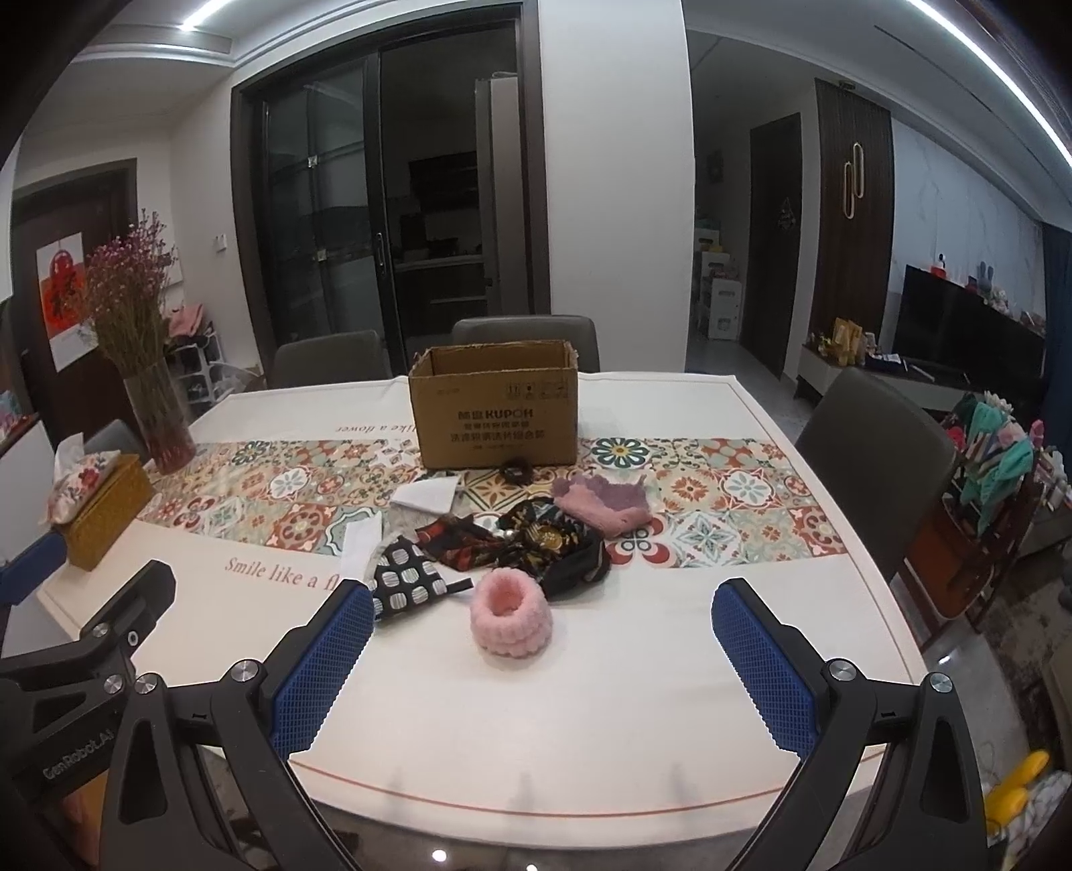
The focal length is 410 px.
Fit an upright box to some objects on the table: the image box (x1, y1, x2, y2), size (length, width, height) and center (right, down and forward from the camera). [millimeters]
- pink fluffy scrunchie: [470, 568, 552, 658], [70, 68, 52], [-21, 169, 356] mm

